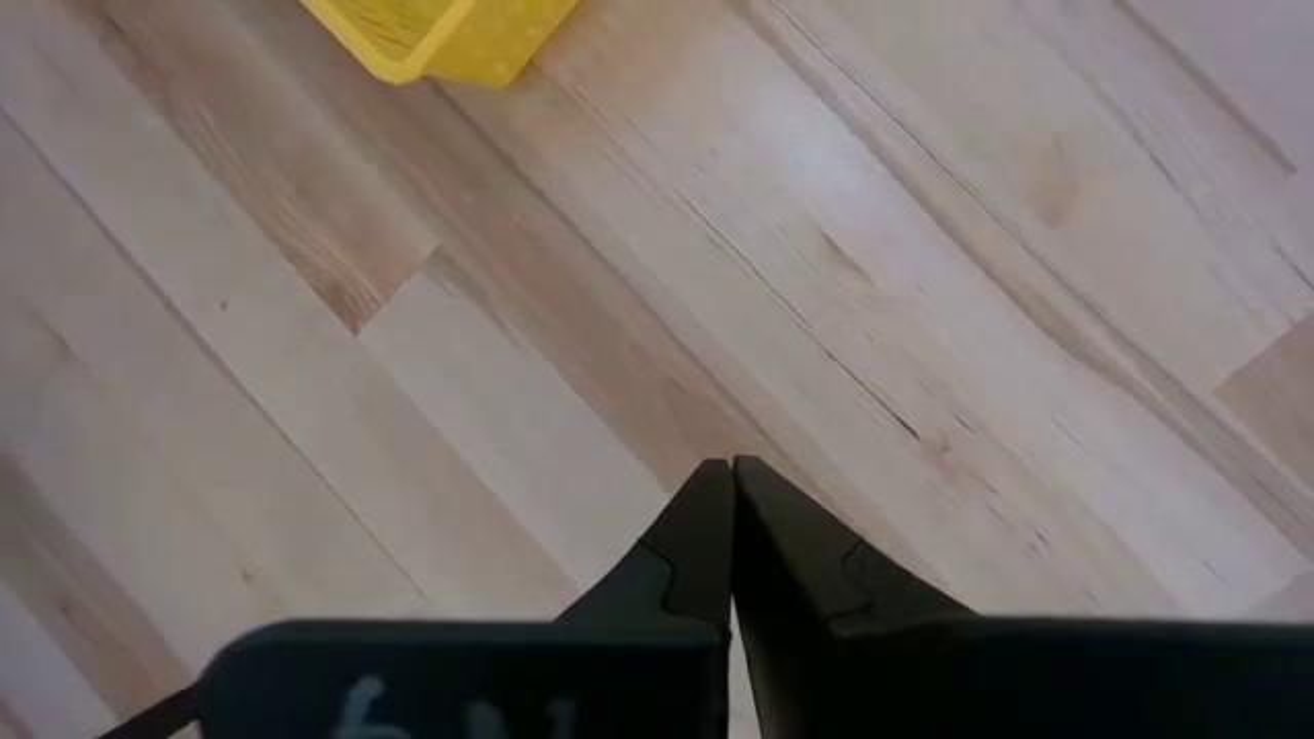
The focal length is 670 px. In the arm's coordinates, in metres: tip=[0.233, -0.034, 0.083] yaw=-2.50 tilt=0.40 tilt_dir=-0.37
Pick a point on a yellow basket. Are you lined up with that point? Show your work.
Yellow basket: pixel (458, 40)
Going straight down, the gripper lands at: (770, 430)
Gap right in the image: about -0.068 m
Gap up in the image: about 0.097 m
Image right, in the arm's axes = (cos(yaw), sin(yaw)) = (cos(-2.50), sin(-2.50)) = (-0.801, -0.598)
Image up, in the arm's axes = (-sin(yaw), cos(yaw)) = (0.598, -0.801)
Move = gap right * image right + gap up * image up = -0.068 * (-0.801, -0.598) + 0.097 * (0.598, -0.801) = (0.112, -0.037) m
New position = tip + move = (0.233, -0.034) + (0.112, -0.037) = (0.345, -0.071) m
Length of the move = sqrt(0.112^2 + (-0.037)^2) = 0.118 m
Lined up (within 0.02 m)? 0.118 >= 0.02, so no
